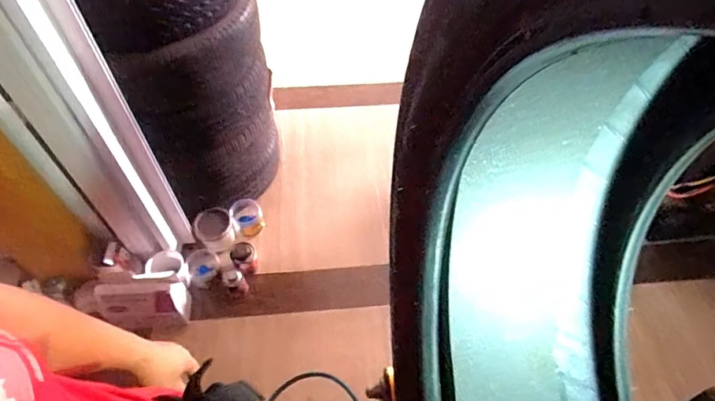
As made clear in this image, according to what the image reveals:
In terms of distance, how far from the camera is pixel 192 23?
1136 millimetres

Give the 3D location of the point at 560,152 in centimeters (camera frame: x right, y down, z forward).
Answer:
(20.3, -4.8, 46.9)

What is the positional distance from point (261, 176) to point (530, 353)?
131.1 cm

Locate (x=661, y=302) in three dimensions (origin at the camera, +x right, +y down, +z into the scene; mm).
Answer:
(1103, 371, 1704)

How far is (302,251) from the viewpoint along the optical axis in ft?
5.831

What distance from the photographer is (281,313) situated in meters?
1.554

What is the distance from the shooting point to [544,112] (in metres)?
0.426

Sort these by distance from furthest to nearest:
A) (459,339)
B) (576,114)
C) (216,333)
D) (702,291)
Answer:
(702,291), (216,333), (459,339), (576,114)

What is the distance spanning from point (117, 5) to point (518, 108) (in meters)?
0.990

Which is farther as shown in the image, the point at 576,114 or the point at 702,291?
the point at 702,291

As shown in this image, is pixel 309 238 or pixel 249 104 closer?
pixel 249 104

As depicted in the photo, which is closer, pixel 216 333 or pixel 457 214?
pixel 457 214

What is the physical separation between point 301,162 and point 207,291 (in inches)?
25.66

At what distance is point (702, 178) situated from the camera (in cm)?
141.3

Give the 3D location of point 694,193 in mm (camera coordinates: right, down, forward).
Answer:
(1037, -21, 1444)

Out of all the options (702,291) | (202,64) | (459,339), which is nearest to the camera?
(459,339)

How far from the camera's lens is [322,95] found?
2084mm

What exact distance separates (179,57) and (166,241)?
0.606 meters

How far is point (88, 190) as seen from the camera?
4.173ft

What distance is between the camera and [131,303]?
1.365m

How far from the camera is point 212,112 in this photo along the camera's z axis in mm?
1377

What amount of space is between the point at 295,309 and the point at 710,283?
4.803 feet

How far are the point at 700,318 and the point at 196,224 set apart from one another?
1775 mm
